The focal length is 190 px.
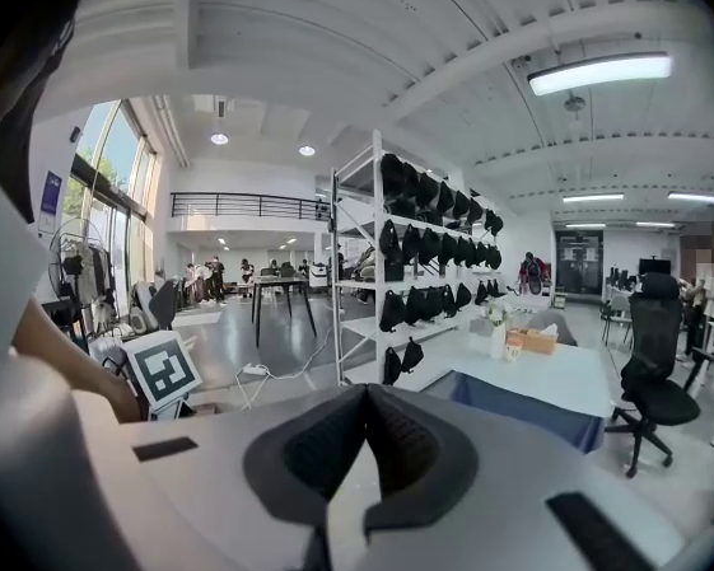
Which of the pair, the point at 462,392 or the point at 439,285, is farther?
the point at 439,285

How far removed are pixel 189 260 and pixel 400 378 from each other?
737.5 cm

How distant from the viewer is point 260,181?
19.523ft

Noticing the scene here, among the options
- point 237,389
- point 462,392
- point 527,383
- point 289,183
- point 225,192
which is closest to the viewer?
point 527,383

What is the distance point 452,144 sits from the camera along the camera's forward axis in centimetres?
225.6

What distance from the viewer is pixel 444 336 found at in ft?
8.29

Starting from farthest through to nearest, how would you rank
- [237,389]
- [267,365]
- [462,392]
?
[267,365] → [237,389] → [462,392]

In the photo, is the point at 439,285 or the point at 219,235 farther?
the point at 219,235

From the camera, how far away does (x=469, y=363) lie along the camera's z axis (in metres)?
0.86

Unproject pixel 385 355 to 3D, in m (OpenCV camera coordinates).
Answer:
(0.177, 0.448, 1.176)

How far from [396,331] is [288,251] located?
6613 mm

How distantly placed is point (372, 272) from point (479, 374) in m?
0.95

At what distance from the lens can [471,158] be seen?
99.78 inches

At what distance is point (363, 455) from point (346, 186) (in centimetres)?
206.7

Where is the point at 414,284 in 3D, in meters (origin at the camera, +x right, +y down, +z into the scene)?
(0.395, -0.010, 1.289)

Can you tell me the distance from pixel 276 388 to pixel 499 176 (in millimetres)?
4560

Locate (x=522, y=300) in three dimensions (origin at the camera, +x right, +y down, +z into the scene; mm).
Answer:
(2035, 179, 1905)

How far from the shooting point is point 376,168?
1069 millimetres

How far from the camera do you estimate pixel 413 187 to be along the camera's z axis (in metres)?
1.15

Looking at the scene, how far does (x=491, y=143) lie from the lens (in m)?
2.02

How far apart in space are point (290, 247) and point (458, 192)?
21.184ft

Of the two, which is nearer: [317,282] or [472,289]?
[472,289]

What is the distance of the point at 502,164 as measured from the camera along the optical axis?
2.35 meters
